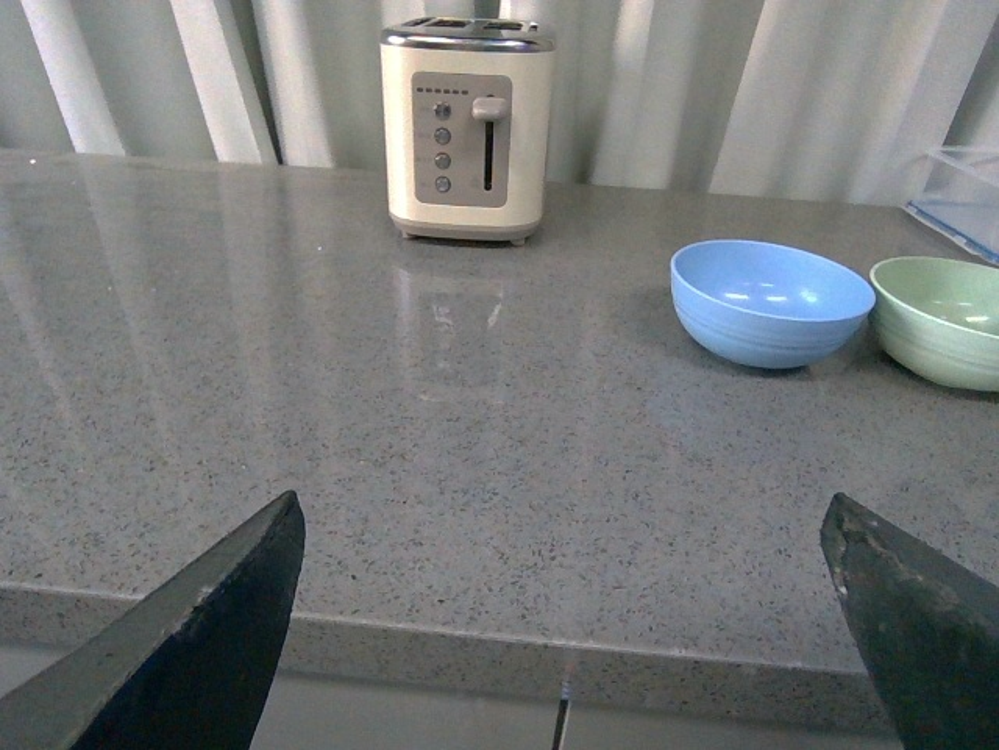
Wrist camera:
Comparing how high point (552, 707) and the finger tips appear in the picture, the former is lower.
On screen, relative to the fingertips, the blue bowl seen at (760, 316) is higher.
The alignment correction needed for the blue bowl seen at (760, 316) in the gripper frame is 15.0 cm right and 8.3 cm down.
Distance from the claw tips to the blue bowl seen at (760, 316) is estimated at 31.7 cm.
